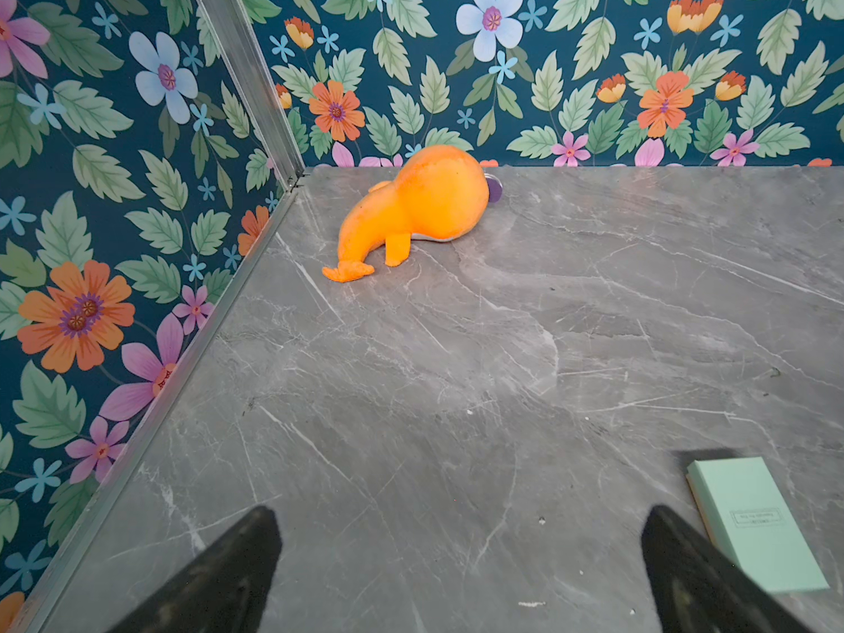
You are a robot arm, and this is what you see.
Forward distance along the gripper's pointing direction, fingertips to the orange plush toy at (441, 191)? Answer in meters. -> about 0.384 meters
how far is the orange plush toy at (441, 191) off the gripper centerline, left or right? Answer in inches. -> 1.1 inches to the left
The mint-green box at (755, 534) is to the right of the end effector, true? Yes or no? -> yes
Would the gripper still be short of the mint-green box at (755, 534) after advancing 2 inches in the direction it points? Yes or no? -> yes
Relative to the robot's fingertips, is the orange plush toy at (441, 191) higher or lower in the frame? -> higher
